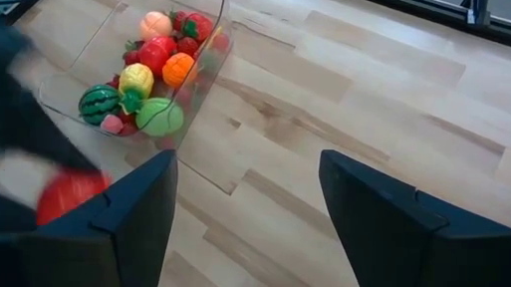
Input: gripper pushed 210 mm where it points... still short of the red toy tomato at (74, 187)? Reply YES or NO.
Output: NO.
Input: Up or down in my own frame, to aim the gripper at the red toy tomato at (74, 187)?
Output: Down.
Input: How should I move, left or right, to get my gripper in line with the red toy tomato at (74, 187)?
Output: Left.
